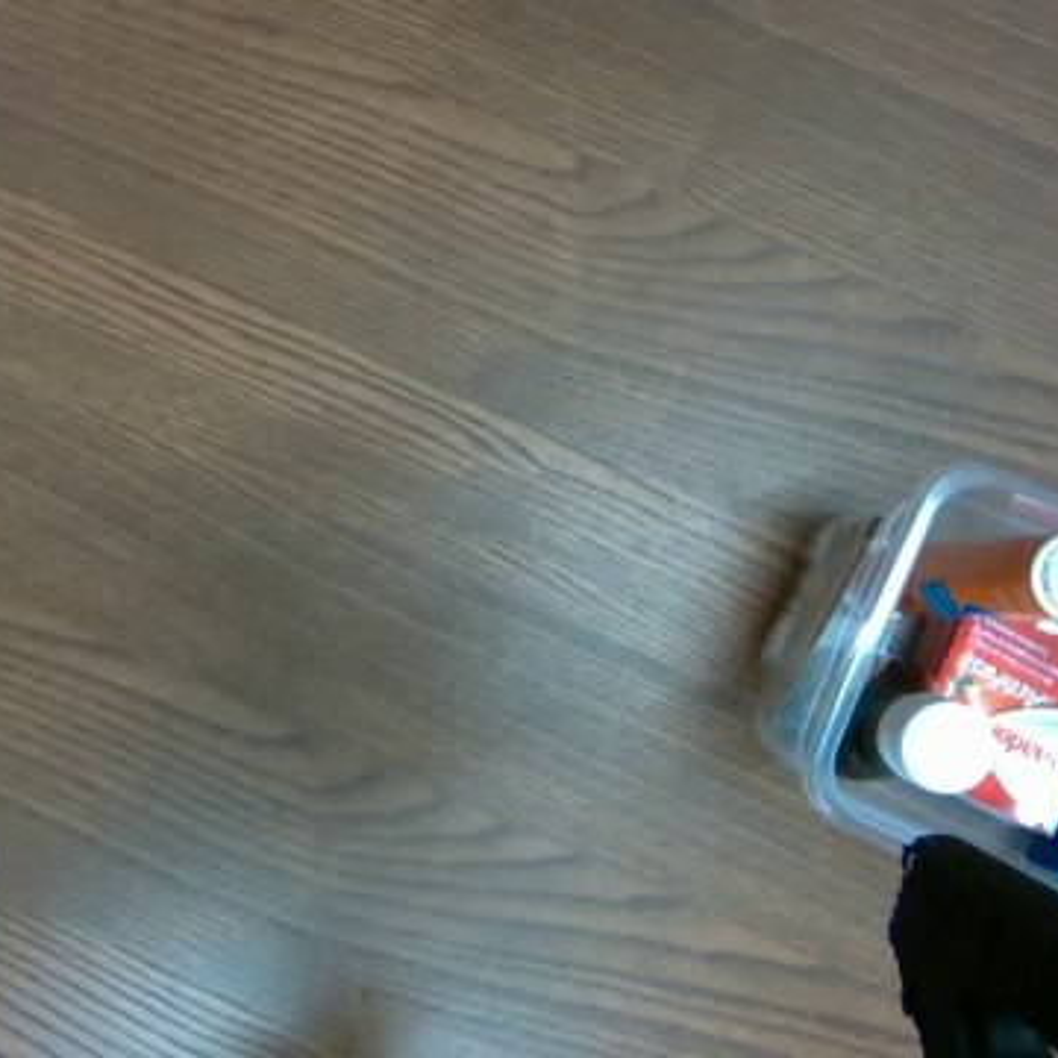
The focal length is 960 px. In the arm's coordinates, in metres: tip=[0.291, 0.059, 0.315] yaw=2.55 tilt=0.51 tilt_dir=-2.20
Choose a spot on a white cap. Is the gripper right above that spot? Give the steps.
White cap: at (938, 747)
Spot straight below the gripper: (421, 646)
Gap right in the picture: about 0.167 m
Gap up in the picture: about -0.024 m
Picture right, in the arm's axes = (cos(yaw), sin(yaw)) = (cos(2.55), sin(2.55)) = (-0.830, 0.558)
Picture up, in the arm's axes = (-sin(yaw), cos(yaw)) = (-0.558, -0.830)
Move = gap right * picture right + gap up * picture up = 0.167 * (-0.830, 0.558) + (-0.024) * (-0.558, -0.830) = (-0.125, 0.113) m
Target = tip + move = (0.291, 0.059) + (-0.125, 0.113) = (0.166, 0.172) m
Length of the move = sqrt((-0.125)^2 + 0.113^2) = 0.169 m
Lined up (within 0.02 m)? 0.169 >= 0.02, so no
